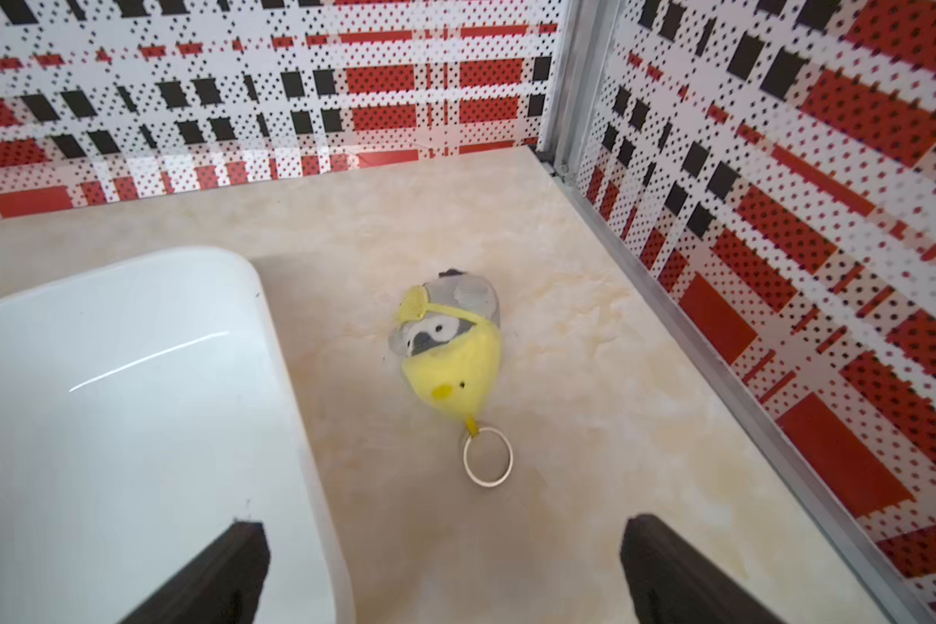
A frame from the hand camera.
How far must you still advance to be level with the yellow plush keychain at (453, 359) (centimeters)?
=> 11.3cm in the pointing direction.
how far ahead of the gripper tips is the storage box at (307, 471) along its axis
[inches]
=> Looks like 1.9in.
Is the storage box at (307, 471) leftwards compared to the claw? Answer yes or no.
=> Yes
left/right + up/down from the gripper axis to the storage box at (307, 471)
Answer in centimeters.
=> Move the gripper 5.2cm left and 2.5cm down.
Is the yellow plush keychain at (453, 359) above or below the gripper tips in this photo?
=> The yellow plush keychain at (453, 359) appears above the gripper tips in the photo.
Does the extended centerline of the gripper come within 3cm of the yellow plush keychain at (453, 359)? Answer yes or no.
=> Yes
